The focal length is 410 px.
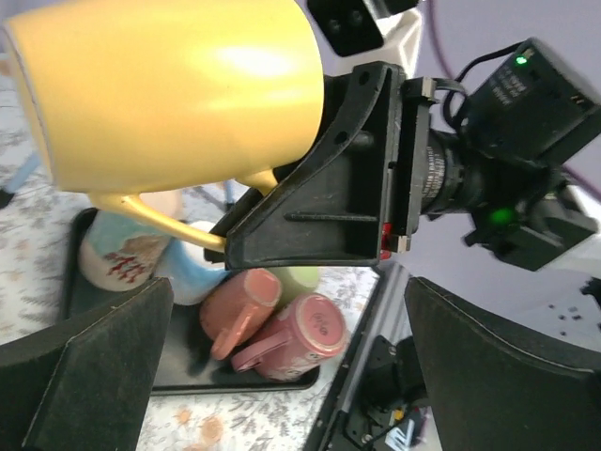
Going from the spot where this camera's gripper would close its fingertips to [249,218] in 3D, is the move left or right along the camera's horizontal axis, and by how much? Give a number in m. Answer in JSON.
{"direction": "left", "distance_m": 0.020}

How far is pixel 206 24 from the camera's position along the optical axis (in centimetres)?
13.6

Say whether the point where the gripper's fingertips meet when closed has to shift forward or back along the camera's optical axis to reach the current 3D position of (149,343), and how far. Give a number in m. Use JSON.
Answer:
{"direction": "back", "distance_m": 0.025}

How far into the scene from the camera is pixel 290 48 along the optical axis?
0.151 m

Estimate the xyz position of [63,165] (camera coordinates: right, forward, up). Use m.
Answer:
(-0.078, 0.131, 0.020)

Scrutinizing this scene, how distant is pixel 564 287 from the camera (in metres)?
0.772

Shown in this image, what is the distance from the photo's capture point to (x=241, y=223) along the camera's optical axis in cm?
18.2

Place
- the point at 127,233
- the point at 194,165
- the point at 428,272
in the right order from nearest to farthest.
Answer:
the point at 194,165 < the point at 127,233 < the point at 428,272

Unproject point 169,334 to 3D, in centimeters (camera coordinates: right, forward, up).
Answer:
(-16.6, 50.6, -13.7)

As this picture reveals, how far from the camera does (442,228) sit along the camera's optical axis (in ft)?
2.672

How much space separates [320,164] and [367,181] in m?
0.030

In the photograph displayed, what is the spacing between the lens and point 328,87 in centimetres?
22.0

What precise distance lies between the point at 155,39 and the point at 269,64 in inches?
1.55

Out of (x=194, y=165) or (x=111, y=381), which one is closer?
(x=111, y=381)

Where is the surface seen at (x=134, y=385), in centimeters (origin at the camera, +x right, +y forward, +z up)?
(-4.7, 11.2, -4.5)

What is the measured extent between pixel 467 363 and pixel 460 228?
2.477 feet

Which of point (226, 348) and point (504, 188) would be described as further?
point (226, 348)

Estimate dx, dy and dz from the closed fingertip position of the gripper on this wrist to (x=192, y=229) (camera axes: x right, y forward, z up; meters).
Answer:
(-0.045, 0.031, 0.018)

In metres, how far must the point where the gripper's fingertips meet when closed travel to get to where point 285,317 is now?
0.365

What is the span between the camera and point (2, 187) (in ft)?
1.516

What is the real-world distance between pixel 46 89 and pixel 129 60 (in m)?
0.026

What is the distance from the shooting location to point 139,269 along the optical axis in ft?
1.559

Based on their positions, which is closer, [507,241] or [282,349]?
[507,241]

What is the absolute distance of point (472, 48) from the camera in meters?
0.633

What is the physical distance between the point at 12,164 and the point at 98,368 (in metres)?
0.542

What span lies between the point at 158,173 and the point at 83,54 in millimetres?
43

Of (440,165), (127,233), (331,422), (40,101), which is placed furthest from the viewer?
(331,422)
